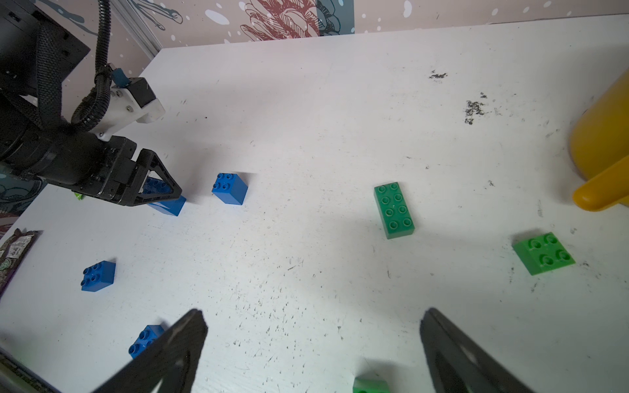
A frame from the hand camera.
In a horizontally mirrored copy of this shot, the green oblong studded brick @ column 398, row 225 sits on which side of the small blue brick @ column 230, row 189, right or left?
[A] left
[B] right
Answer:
[A] left
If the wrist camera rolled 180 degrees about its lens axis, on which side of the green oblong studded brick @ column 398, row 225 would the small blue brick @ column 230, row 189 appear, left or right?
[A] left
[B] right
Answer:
[B] right
